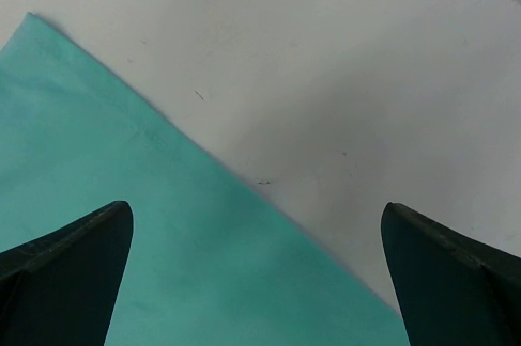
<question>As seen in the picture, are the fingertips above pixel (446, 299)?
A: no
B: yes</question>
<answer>B</answer>
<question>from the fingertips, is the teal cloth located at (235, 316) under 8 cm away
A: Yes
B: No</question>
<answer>B</answer>
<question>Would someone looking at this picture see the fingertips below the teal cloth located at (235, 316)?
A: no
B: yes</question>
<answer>A</answer>
